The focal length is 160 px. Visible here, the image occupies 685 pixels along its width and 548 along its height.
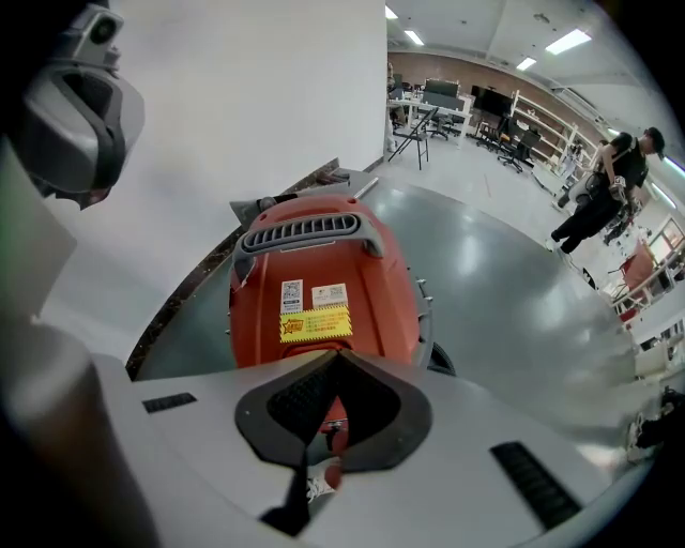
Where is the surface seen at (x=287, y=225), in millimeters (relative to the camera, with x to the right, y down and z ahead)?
(-49, -41, 135)

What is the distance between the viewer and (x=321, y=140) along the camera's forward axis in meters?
0.95

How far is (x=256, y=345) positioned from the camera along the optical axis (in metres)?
0.12

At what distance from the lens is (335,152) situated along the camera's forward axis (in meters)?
1.12

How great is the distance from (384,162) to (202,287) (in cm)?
241.9

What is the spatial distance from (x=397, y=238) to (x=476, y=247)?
428 millimetres

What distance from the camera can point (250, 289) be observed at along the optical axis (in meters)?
0.15

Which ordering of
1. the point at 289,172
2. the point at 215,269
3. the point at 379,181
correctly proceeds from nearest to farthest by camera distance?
1. the point at 215,269
2. the point at 289,172
3. the point at 379,181

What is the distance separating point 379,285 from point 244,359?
13.8 cm

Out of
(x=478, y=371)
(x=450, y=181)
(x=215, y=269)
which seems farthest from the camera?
(x=450, y=181)

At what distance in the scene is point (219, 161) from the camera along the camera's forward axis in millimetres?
525

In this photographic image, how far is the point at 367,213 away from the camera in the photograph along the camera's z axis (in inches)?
7.47

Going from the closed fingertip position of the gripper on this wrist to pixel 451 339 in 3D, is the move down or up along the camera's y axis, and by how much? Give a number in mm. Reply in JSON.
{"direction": "down", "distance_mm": 187}

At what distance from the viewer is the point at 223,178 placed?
1.897 ft

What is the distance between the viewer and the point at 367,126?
1.28m

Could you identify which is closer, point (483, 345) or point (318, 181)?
point (483, 345)

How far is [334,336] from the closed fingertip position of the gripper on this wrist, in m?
0.02

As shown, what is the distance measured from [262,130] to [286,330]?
957mm

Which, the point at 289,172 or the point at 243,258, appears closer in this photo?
the point at 243,258

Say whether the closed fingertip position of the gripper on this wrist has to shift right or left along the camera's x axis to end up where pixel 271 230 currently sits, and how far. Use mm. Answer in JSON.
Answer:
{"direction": "left", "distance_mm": 56}

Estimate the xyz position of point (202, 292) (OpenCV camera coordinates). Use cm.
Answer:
(-70.1, 10.7, 65.6)

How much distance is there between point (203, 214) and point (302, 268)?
2.536ft

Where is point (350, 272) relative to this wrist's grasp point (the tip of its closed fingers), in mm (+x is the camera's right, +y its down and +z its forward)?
(14, -52, 41)

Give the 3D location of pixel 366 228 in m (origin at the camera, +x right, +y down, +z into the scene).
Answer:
(0.019, -0.035, 0.128)

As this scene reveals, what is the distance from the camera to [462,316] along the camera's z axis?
1.696 ft

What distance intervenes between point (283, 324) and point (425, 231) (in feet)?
2.70

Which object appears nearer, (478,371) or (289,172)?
(478,371)
